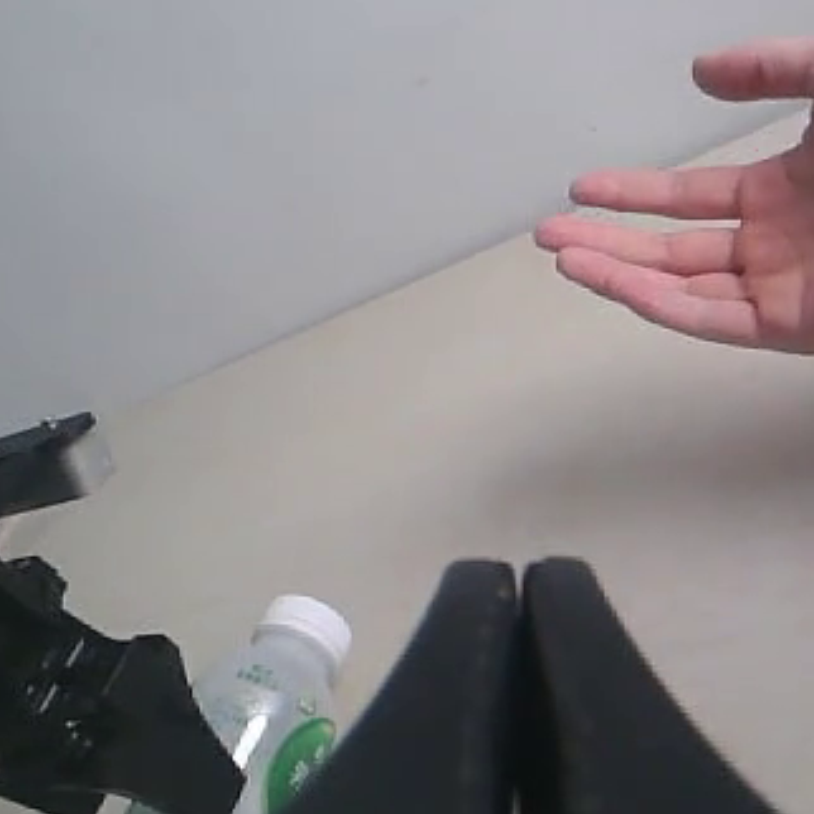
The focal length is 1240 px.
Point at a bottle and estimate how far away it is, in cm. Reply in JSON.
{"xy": [266, 696], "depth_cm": 50.1}
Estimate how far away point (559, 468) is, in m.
0.588
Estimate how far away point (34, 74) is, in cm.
85.6
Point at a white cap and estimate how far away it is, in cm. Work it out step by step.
Location: (304, 618)
Edge pixels: (270, 603), (349, 649)
Size in the image = sqrt((349 - 270)**2 + (649 - 603)**2) = 91 px
True size ~ 4.0 cm
Depth = focal length * true size / size in the image = 1240 * 4.0 / 91 = 54.5 cm
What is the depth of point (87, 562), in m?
0.862
